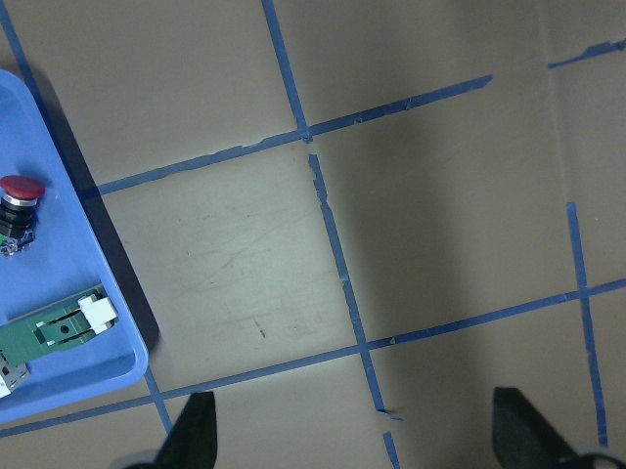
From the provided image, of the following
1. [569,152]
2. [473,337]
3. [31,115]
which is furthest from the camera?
[473,337]

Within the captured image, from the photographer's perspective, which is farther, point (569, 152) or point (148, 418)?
point (148, 418)

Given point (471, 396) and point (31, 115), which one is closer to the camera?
point (31, 115)

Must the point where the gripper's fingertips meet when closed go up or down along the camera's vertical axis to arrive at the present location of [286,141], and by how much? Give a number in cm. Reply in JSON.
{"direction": "up", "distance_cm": 14.9}

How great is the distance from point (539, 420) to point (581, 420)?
1.625 ft

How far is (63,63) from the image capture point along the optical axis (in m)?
0.42

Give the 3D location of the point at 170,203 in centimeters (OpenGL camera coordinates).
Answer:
(-14.9, 3.0, -45.8)

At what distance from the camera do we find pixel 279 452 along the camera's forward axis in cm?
53.3

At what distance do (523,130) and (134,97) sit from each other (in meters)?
0.38

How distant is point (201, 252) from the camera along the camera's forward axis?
0.47 meters

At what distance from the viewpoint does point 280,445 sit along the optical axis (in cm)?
53.0

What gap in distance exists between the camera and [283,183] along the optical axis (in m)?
0.45

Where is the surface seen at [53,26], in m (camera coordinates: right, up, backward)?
(-0.244, 0.192, -0.416)

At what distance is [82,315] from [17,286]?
0.08 metres

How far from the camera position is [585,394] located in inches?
20.10

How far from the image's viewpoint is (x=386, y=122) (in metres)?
0.44

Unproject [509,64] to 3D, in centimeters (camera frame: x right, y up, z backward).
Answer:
(17.9, 15.8, -42.2)

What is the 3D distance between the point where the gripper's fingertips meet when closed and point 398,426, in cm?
40.6

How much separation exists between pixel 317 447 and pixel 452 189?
33.5 centimetres

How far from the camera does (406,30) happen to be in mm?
415

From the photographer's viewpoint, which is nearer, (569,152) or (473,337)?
(569,152)

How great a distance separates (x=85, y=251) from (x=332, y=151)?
0.28m

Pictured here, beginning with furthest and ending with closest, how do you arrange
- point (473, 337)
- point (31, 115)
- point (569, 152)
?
point (473, 337), point (569, 152), point (31, 115)

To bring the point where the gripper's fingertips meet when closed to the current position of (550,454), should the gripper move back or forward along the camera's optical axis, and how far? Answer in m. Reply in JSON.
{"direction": "back", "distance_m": 0.050}

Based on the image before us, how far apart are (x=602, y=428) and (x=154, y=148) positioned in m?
0.59

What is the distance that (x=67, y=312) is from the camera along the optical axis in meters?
0.46

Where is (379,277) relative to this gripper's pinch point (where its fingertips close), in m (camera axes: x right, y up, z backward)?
(0.053, 0.012, -0.316)
